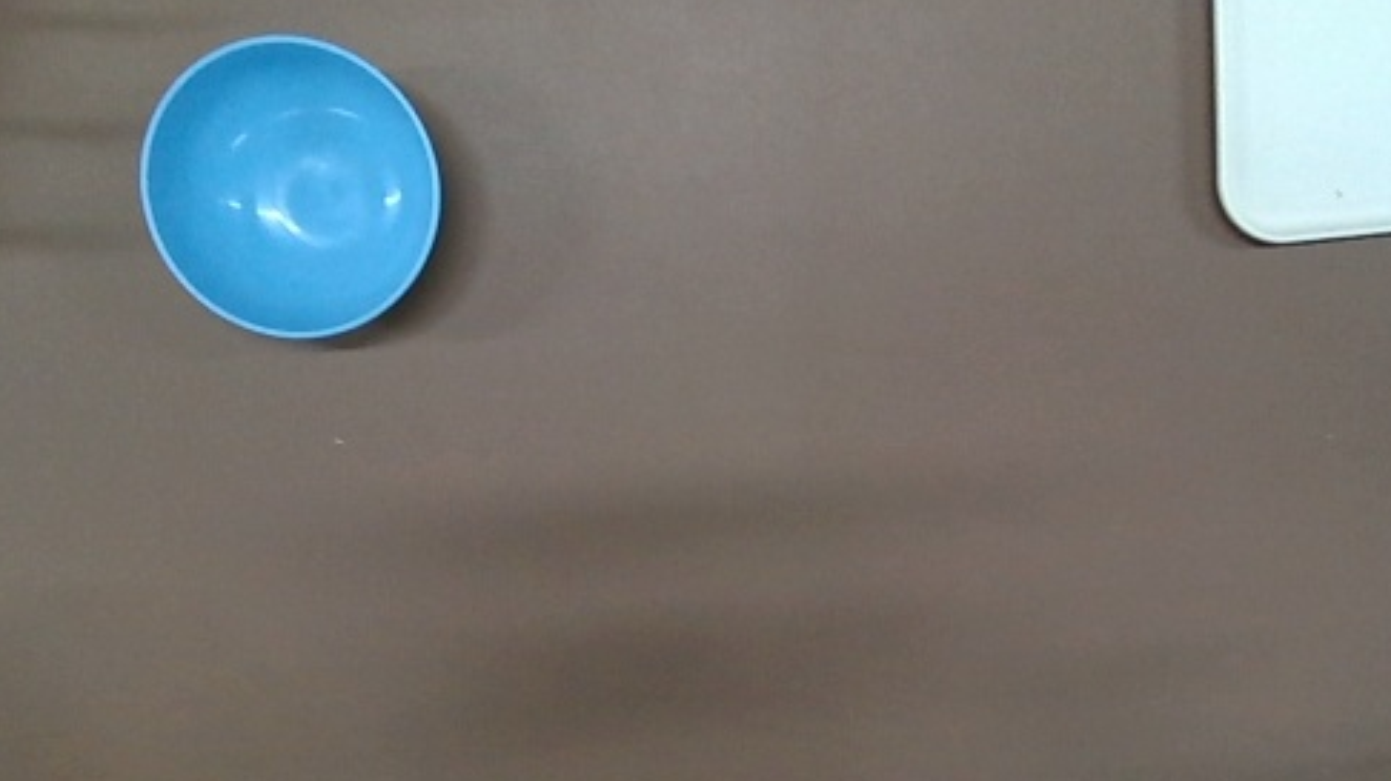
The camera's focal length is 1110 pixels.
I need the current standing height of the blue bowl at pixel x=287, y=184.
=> 5.0 cm
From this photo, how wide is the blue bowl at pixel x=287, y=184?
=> 13.2 cm
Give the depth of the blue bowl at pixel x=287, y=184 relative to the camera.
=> 54.0 cm
